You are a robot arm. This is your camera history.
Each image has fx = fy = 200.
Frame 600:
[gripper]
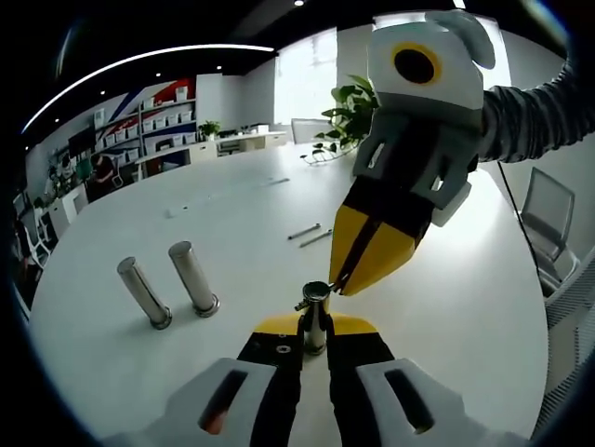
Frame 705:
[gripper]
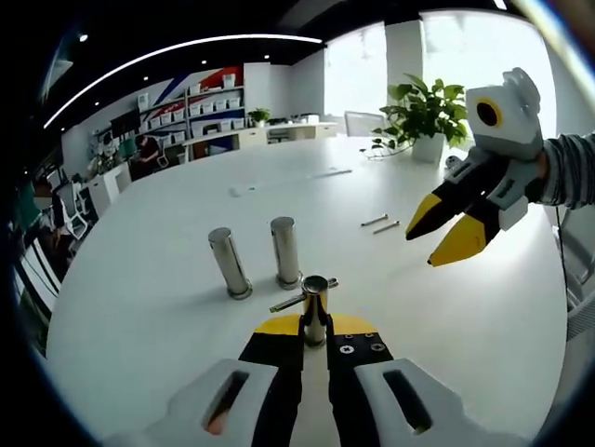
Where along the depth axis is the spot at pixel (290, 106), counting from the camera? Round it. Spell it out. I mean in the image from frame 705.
Four hundred seventy centimetres.
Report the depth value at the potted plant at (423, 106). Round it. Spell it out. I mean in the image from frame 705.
Fifty-three centimetres.
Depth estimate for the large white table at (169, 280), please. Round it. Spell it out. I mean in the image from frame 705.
Seventeen centimetres.
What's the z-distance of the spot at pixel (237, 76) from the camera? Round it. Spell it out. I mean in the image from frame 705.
Three hundred seventy-four centimetres.
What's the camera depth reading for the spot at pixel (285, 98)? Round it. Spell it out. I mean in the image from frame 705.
Four hundred fifty centimetres.
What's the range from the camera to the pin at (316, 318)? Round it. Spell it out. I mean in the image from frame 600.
Ten centimetres.
